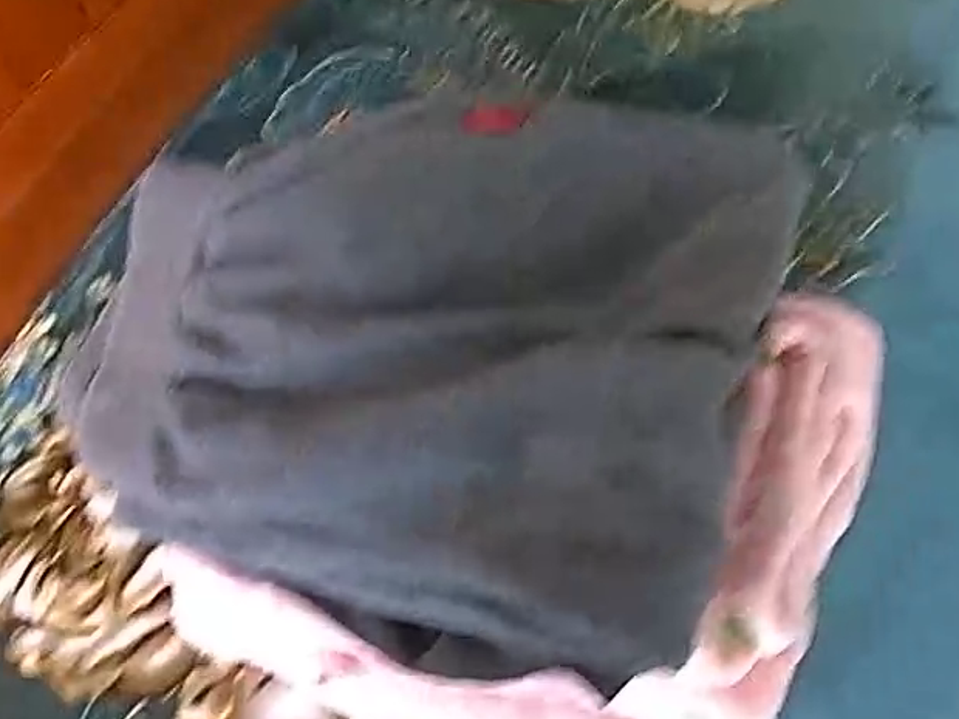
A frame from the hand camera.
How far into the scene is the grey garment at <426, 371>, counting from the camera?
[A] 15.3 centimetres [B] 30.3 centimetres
[B]
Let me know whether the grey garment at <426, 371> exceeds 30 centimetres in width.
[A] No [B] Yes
[A]
